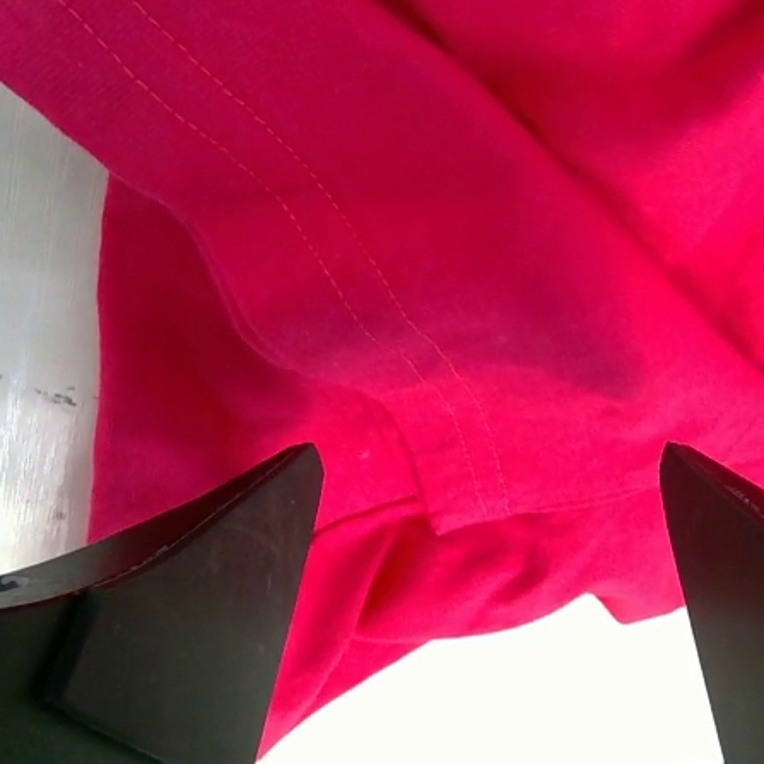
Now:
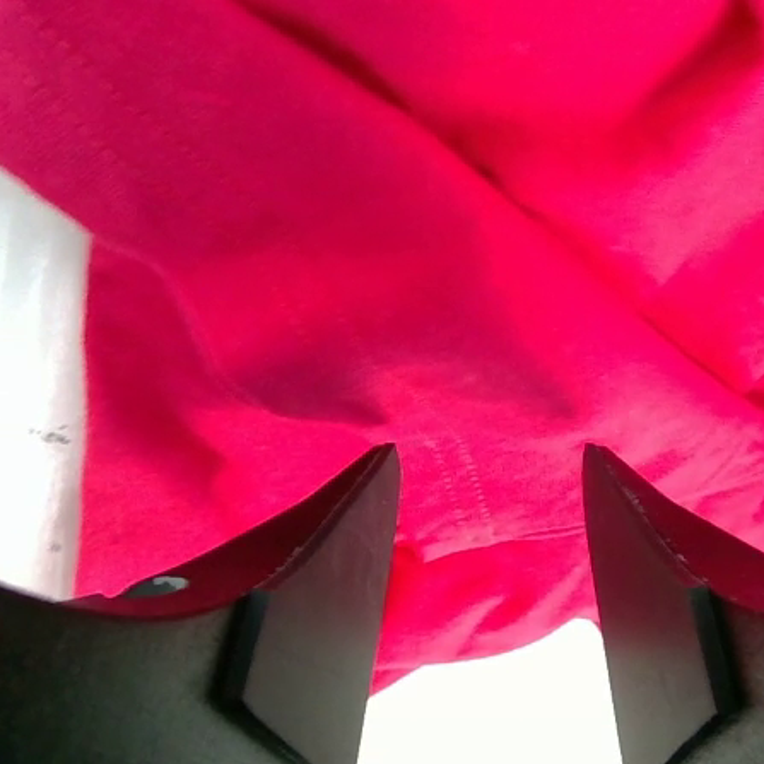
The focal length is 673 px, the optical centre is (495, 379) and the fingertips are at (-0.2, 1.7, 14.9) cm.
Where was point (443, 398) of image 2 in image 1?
[471, 360]
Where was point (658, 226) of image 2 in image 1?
[693, 187]
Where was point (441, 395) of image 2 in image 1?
[469, 357]
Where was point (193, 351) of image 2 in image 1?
[219, 303]
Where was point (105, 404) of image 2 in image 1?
[118, 362]
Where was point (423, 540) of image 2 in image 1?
[437, 512]
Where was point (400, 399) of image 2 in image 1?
[427, 360]
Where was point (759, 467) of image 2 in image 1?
out of view
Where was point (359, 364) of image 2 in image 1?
[387, 321]
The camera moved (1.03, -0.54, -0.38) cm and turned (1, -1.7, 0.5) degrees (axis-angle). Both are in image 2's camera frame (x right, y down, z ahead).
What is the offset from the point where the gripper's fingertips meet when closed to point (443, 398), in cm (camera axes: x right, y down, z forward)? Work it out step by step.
Same point in image 1: (471, 360)
Lens distortion: small
Corrected for the turn = (471, 360) rotated by (-1, 1.7, -0.5) degrees = (491, 372)
Shift in x = 491 - 443 = 48 px
Pixels from centre = 491 - 495 = -4 px
Depth = (focal length * move right - pixels from centre * move ahead) / shift = (673 * 1.03 - (-4) * (-0.38)) / 48 = (693.19 - 1.52) / 48 = 691.67 / 48 = 14.4 cm
Right of the camera = (x - centre x) * depth / focal length = (443 - 495) * 14.4 / 673 = -1.1 cm
Down from the camera = (y - centre y) * depth / focal length = (398 - 379) * 14.4 / 673 = 0.4 cm
Offset = (right, down, depth) - fingertips = (-1.1, 0.4, 14.4) - (-0.2, 1.7, 14.9) = (-0.9, -1.3, -0.5) cm
Is that point where the fingertips would close? maybe
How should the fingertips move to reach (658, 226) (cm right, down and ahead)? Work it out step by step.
Same point in image 1: (693, 187)
Lens distortion: small
Corrected for the turn = (693, 187) rotated by (-1, 1.7, -0.5) degrees = (712, 196)
Shift in x = 712 - 658 = 54 px
Pixels from centre = 712 - 495 = 217 px
Depth = (focal length * move right - pixels from centre * move ahead) / shift = (673 * 1.03 - 217 * (-0.38)) / 54 = (693.19 - (-82.46)) / 54 = 775.65 / 54 = 14.4 cm
Right of the camera = (x - centre x) * depth / focal length = (658 - 495) * 14.4 / 673 = 3.5 cm
Down from the camera = (y - centre y) * depth / focal length = (226 - 379) * 14.4 / 673 = -3.3 cm
Offset = (right, down, depth) - fingertips = (3.5, -3.3, 14.4) - (-0.2, 1.7, 14.9) = (3.7, -5.0, -0.5) cm
Is that point where the fingertips would close? no
